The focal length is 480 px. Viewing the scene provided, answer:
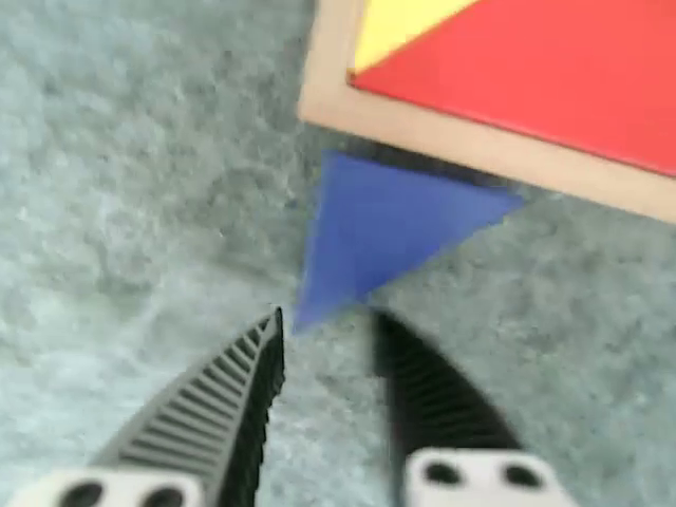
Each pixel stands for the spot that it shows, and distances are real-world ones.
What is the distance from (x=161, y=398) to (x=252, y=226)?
0.050 m

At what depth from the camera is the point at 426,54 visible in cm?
9.8

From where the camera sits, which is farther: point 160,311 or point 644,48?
point 160,311

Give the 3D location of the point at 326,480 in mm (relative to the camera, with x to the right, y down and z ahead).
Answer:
(0, 74, 154)

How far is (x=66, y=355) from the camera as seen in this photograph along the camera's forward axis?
0.468 ft

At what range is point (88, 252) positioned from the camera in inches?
5.17

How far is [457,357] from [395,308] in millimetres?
23

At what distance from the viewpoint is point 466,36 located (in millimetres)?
97

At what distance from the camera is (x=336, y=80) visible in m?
0.101

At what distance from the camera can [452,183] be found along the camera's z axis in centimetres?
10.6

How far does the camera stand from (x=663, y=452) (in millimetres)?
142

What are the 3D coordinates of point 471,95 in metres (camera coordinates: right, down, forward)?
(0.030, -0.032, 0.101)

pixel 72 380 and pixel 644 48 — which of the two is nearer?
pixel 644 48

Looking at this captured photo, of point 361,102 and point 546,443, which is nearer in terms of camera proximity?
point 361,102

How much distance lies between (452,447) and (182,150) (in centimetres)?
9.1

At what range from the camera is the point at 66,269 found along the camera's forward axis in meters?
0.133

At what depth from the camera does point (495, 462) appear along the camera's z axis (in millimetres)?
74

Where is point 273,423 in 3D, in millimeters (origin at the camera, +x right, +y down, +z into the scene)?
(-17, 54, 147)

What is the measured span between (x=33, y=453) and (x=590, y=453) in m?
0.176

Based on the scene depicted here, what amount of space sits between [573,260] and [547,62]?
51 millimetres

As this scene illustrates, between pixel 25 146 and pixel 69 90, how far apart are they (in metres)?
0.019
